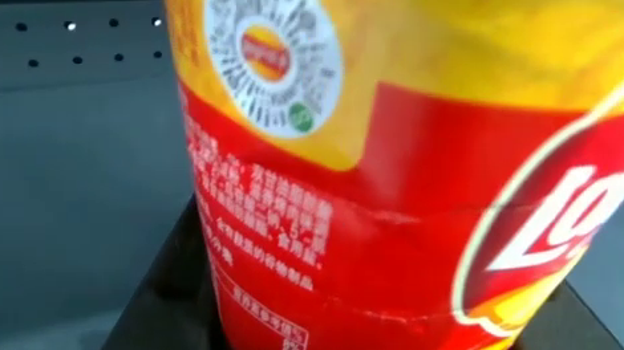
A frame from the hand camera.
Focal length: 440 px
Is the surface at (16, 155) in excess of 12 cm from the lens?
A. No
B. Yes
B.
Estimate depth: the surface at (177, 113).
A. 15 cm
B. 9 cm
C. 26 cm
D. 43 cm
C.
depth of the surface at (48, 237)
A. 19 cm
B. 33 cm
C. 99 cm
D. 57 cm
A.
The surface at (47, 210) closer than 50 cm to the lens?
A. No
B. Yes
B.
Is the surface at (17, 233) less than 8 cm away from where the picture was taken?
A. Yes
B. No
B.
